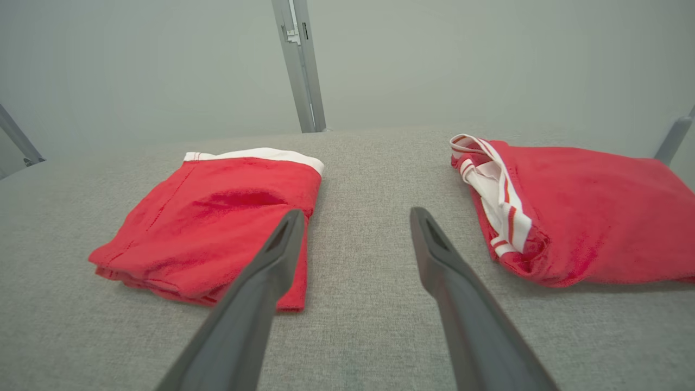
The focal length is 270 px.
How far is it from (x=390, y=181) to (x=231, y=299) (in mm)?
233

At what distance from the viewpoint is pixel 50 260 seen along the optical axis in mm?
246

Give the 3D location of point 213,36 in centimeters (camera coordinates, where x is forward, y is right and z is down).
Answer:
(61.8, -31.6, -37.6)

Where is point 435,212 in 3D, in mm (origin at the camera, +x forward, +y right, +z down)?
(241, 78, 15)

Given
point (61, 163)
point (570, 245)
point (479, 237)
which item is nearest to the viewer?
point (570, 245)

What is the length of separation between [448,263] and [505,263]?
0.394 ft

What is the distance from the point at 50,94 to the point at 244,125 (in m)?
0.61

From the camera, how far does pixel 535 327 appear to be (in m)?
0.16

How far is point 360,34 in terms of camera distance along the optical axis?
1.986 feet

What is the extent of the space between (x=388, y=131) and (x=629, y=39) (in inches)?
24.06

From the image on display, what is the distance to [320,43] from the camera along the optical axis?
2.051ft

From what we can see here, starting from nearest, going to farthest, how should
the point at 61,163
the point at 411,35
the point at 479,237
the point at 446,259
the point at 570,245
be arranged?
the point at 446,259 < the point at 570,245 < the point at 479,237 < the point at 61,163 < the point at 411,35

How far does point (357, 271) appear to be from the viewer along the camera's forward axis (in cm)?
20.1

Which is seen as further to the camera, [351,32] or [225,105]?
[225,105]

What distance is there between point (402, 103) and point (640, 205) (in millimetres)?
591

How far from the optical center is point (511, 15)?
551mm

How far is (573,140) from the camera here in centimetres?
33.8

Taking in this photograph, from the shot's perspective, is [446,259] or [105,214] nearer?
[446,259]

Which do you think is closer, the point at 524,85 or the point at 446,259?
the point at 446,259

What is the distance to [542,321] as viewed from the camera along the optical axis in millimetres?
161

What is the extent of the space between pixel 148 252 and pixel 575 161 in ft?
1.10

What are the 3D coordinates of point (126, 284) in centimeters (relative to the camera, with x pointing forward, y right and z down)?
(20.9, -17.8, 7.1)

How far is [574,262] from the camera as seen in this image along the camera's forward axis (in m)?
0.16
